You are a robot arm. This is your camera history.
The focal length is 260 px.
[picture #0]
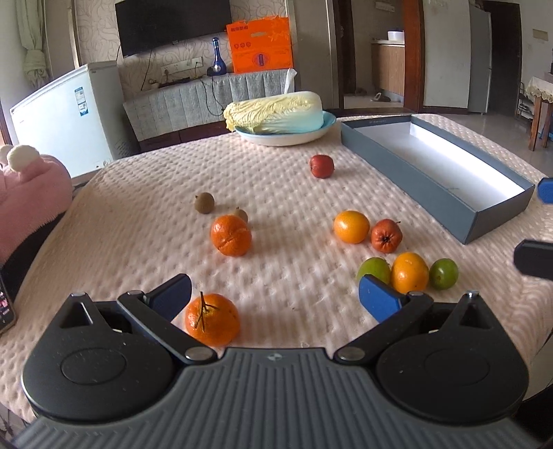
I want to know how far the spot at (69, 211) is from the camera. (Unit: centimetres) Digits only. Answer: 34
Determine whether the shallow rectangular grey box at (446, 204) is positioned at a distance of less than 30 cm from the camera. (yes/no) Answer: yes
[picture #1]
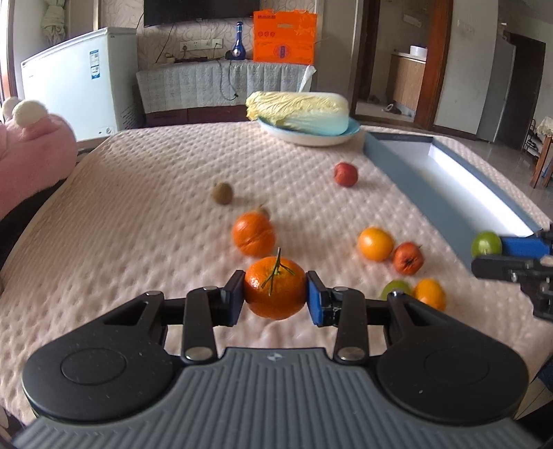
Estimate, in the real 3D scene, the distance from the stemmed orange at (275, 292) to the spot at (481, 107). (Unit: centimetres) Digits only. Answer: 353
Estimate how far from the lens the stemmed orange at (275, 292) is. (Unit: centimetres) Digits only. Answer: 13
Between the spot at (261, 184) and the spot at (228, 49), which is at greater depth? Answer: spot at (228, 49)
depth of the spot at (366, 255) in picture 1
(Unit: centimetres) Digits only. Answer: 23
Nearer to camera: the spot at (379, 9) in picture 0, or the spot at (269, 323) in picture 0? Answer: spot at (269, 323) in picture 0
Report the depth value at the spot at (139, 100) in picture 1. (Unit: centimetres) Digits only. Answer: 170
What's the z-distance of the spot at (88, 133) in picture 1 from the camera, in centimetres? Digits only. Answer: 138
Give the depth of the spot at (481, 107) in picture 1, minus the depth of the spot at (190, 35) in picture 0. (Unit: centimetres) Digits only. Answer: 61
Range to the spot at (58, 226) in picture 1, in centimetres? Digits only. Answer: 24
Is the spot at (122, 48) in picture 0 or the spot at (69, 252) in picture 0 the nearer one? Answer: spot at (69, 252) in picture 0
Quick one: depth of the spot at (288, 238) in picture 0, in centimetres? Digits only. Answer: 26
